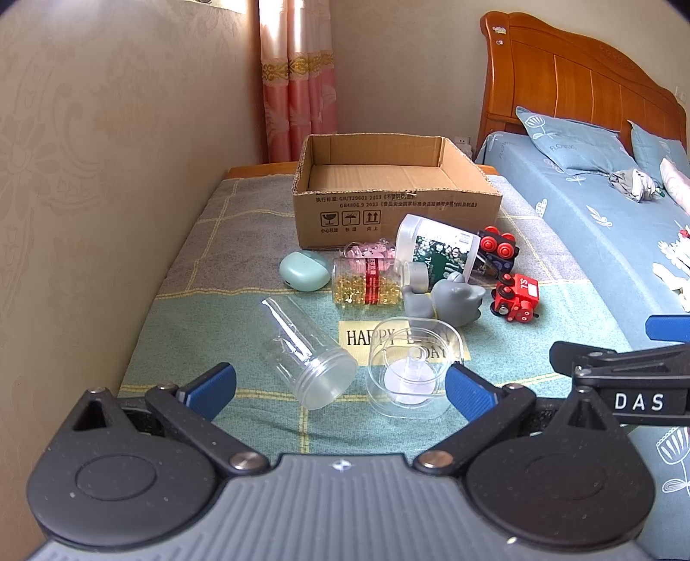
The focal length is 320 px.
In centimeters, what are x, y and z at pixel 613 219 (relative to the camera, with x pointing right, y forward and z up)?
(83.0, 70.0, 21.5)

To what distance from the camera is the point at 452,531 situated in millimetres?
39

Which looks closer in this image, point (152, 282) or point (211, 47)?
point (152, 282)

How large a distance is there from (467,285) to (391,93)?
139.1 centimetres

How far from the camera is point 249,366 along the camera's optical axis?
0.272 meters

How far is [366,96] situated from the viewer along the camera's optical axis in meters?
1.315

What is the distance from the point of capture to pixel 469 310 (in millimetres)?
272

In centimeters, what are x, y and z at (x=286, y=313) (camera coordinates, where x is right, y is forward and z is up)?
(-4.7, 27.3, -2.0)

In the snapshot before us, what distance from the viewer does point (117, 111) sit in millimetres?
233

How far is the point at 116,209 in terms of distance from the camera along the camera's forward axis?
26.2 cm

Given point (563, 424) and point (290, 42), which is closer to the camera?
point (563, 424)

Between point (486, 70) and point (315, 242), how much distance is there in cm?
147.6

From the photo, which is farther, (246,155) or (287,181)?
(246,155)

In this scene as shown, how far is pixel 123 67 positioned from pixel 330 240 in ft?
1.067

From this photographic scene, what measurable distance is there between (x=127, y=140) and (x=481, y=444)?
386 millimetres

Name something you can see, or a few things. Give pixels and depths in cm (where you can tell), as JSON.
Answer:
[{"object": "open corrugated box", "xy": [397, 203], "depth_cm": 35.1}, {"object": "clear ribbed-neck jar", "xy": [306, 358]}, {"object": "clear square tub", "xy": [410, 367]}, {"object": "smooth mint case", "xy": [304, 271], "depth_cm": 33.6}]

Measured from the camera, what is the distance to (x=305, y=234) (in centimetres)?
37.6

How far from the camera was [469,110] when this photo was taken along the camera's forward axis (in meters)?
1.337
